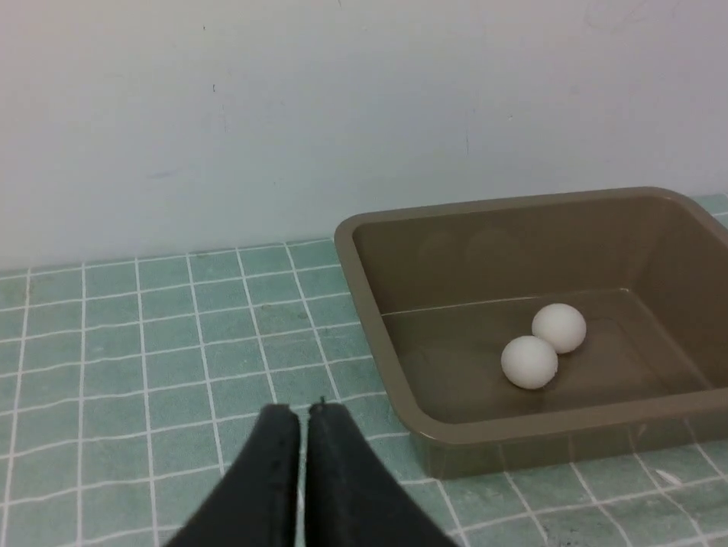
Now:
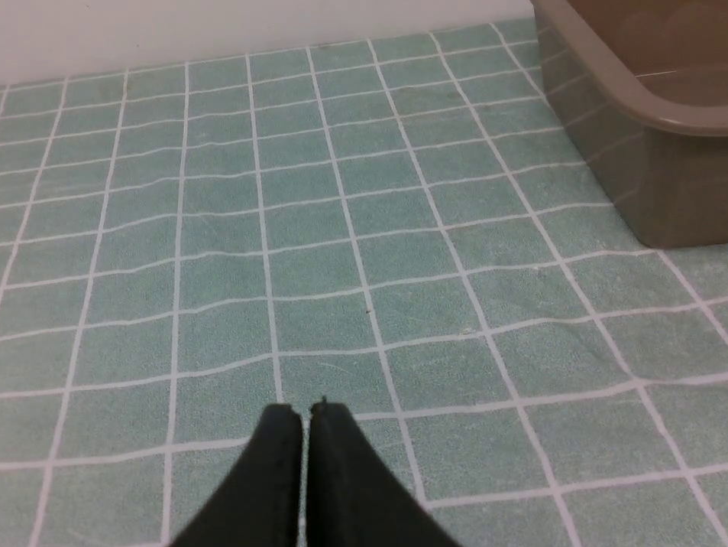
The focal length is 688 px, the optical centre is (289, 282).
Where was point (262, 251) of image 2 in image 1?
[149, 477]
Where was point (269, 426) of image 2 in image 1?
on the gripper
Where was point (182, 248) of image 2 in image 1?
[83, 476]
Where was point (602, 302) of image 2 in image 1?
hidden
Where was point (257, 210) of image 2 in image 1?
[145, 433]
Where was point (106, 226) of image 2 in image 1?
[16, 450]
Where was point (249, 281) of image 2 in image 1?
[139, 511]
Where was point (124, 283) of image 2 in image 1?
[35, 512]
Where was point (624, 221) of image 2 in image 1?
[415, 452]
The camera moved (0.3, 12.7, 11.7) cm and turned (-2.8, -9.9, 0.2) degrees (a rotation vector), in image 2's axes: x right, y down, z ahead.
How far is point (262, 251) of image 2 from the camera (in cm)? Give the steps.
In image 1: (149, 477)
Lens distortion: small
Corrected for the turn = (149, 477) rotated by (2.8, 9.9, -0.2) degrees = (271, 438)
Shift in y = 438 - 251 = 187 px
Pixels from centre = 438 - 282 = 156 px
Depth = (focal length · move down - pixels from centre · move ahead) / shift = (688 · 12.7 - 156 · 11.7) / 187 = (8737.6 - 1825.2) / 187 = 6912.4 / 187 = 37.0 cm
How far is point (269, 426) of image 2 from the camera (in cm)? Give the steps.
In image 1: it moves with the camera, so can't triangulate
Depth by eye ≈ 10.4 cm
